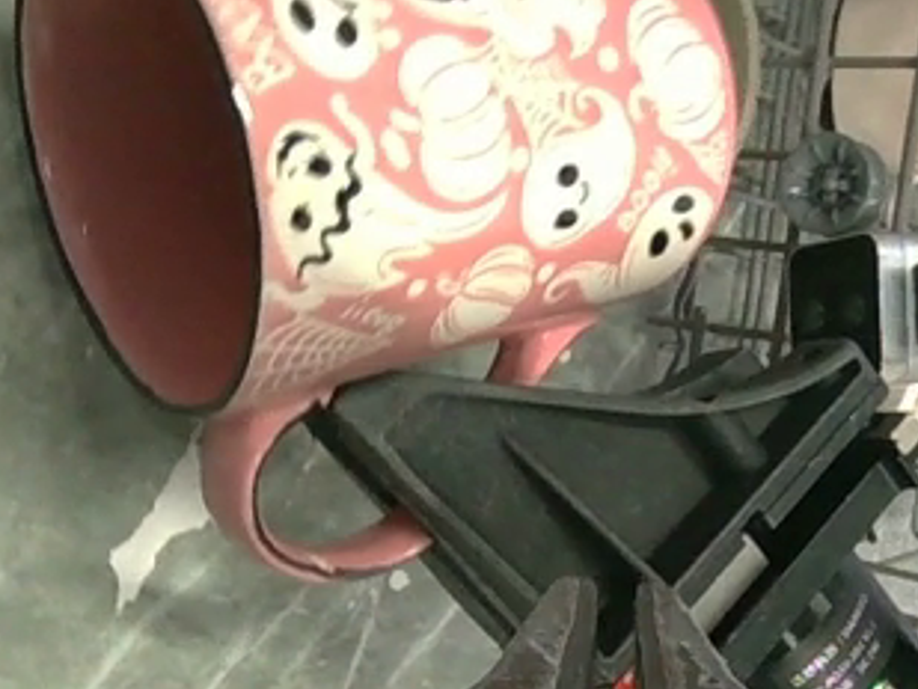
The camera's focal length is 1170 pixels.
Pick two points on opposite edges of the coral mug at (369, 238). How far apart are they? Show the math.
Physical size ~ 12.9 cm
Edges: (55, 226), (697, 251)
Size in pixels = sqrt((697 - 55)**2 + (251 - 226)**2) = 642 px
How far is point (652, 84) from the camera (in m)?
0.22
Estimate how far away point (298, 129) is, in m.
0.17
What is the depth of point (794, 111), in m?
0.47
